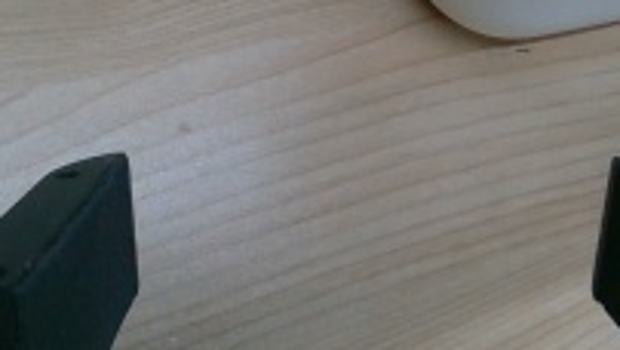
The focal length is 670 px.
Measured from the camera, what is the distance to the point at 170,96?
0.597 ft

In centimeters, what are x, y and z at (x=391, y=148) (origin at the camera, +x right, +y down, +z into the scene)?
(2.4, -0.8, 19.5)

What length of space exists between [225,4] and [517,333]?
126mm

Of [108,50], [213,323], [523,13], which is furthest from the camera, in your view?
[523,13]

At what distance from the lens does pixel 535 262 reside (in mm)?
193

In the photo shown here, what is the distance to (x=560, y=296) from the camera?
19.1 cm

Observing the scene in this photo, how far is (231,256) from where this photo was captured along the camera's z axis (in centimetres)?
17.0

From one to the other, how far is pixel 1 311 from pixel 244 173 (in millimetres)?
115

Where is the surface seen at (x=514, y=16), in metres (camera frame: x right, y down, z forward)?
(0.063, -0.049, 0.204)

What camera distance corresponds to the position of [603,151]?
0.22 m

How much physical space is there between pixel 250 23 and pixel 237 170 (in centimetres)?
4.9

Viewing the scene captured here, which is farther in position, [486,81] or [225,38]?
[486,81]

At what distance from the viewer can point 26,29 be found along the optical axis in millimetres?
179

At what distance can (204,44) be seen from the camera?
192 mm

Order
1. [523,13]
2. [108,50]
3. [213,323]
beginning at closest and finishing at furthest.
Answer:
[213,323] → [108,50] → [523,13]

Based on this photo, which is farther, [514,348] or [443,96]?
[443,96]

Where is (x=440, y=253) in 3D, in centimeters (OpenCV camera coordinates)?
(3.6, 2.2, 18.6)

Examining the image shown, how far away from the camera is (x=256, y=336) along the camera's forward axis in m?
0.16

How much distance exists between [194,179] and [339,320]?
52 mm

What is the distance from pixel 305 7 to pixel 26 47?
8.3 centimetres

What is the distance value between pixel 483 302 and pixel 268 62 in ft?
0.30

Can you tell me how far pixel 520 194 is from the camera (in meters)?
0.20

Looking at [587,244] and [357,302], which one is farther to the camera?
[587,244]
